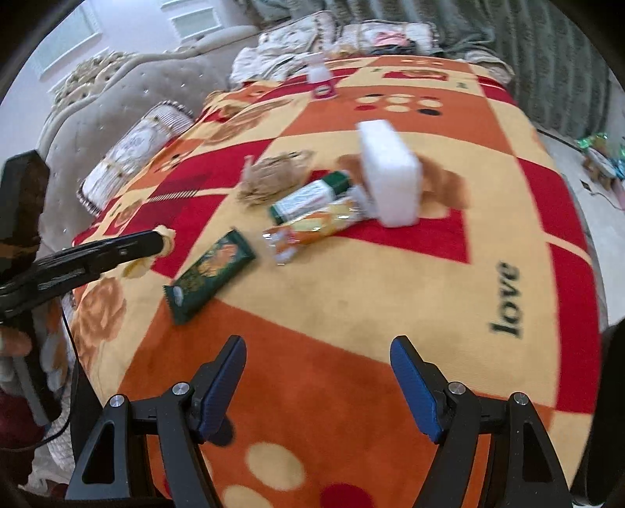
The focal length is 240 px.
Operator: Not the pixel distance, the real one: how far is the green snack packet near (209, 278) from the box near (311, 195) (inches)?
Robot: Somewhere around 4.3 in.
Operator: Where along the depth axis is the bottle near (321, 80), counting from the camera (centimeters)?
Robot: 34.6 cm or so.
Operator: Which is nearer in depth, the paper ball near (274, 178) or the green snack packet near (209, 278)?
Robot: It looks like the green snack packet is nearer.
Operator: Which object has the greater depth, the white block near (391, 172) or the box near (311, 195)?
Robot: The farther one is the box.
